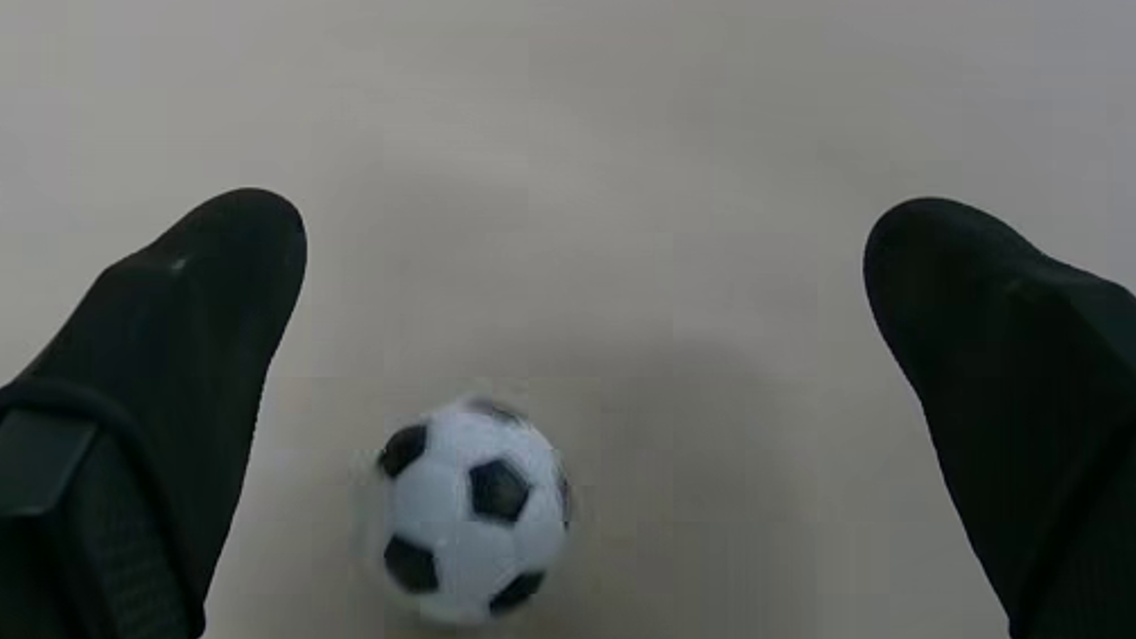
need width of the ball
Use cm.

About 2.3 cm.

